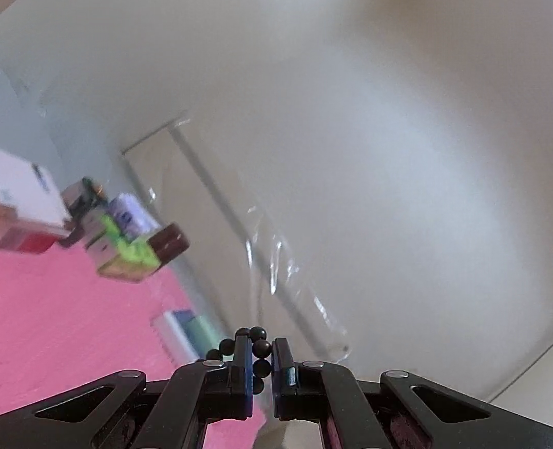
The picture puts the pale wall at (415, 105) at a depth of two hundred twenty-one centimetres.
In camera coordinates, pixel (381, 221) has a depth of two hundred five centimetres.
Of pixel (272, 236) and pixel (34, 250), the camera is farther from pixel (272, 236).
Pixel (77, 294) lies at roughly seventy-eight centimetres from the camera.
